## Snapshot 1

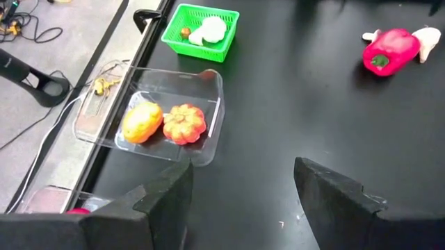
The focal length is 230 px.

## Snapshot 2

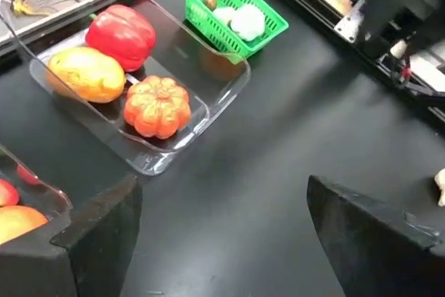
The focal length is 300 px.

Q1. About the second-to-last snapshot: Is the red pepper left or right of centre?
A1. right

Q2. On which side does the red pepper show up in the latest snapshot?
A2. left

